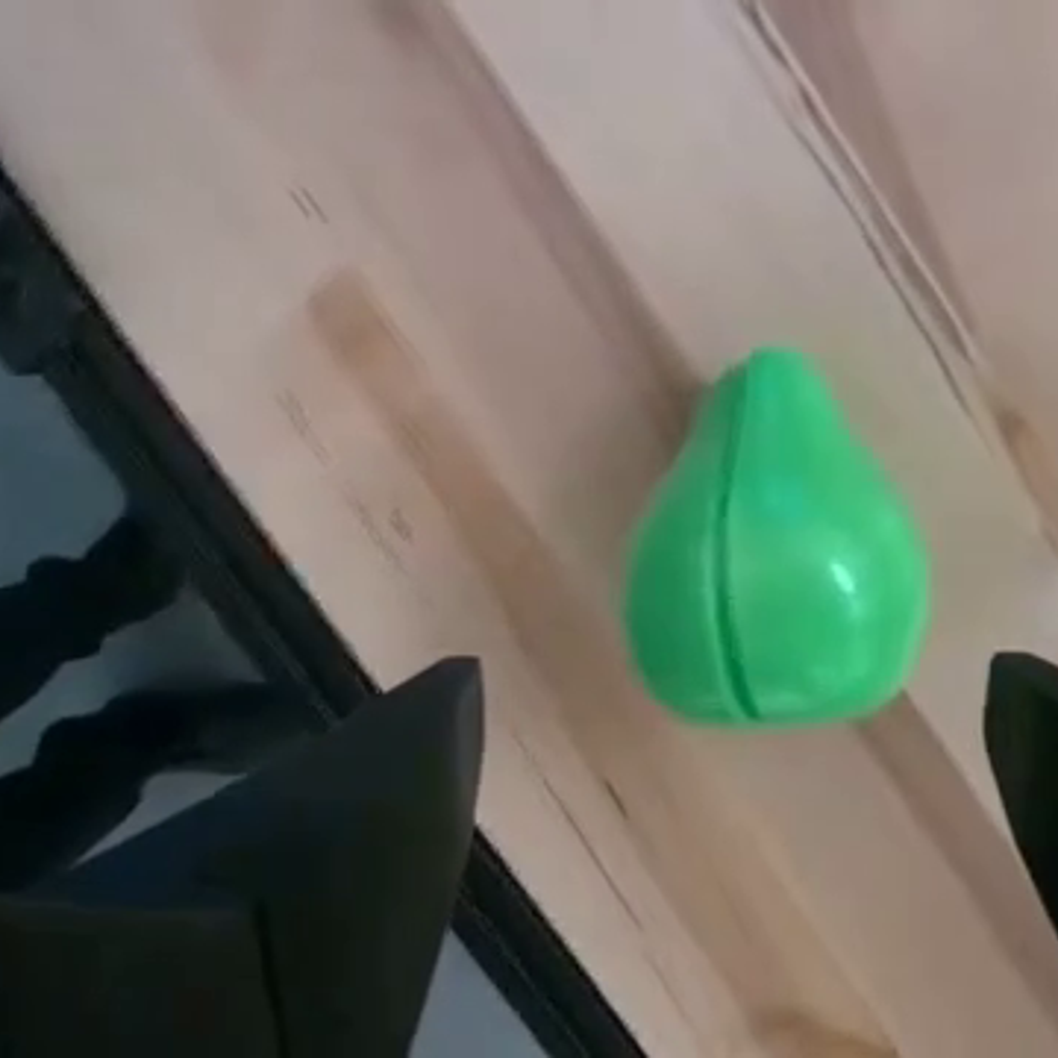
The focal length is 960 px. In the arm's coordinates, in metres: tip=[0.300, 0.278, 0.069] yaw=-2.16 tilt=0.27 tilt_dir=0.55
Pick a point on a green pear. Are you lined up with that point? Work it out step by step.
Green pear: at (777, 551)
Going straight down, the gripper lands at: (772, 628)
Gap right in the picture ≈ 0.001 m
Gap up in the picture ≈ 0.010 m
Picture right, in the arm's axes = (cos(yaw), sin(yaw)) = (cos(-2.16), sin(-2.16)) = (-0.556, -0.831)
Picture up, in the arm's axes = (-sin(yaw), cos(yaw)) = (0.831, -0.556)
Move = gap right × picture right + gap up × picture up = 0.001 × (-0.556, -0.831) + 0.010 × (0.831, -0.556) = (0.008, -0.006) m
Target = tip + move = (0.300, 0.278) + (0.008, -0.006) = (0.308, 0.272) m
Length of the move = √(0.008² + (-0.006)²) = 0.010 m
Lined up (within 0.02 m)? 0.010 < 0.02, so yes
